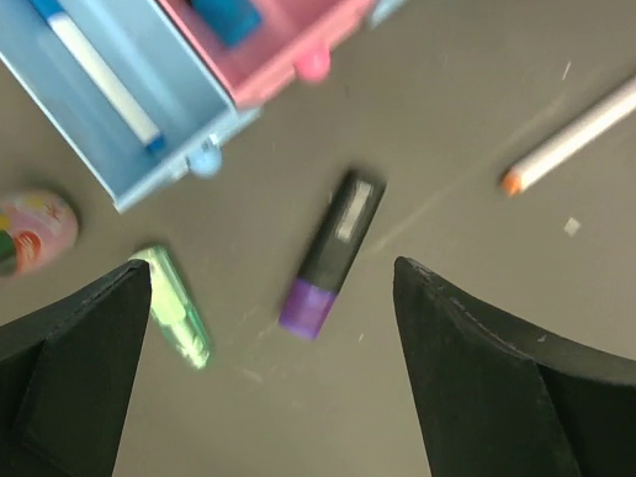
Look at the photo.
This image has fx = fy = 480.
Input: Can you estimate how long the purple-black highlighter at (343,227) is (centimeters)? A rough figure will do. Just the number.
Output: 11
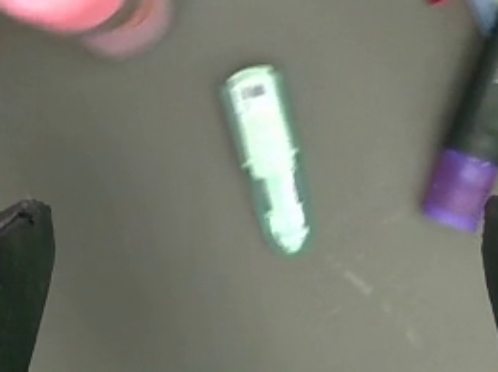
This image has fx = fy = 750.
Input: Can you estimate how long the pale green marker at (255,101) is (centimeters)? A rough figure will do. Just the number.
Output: 8
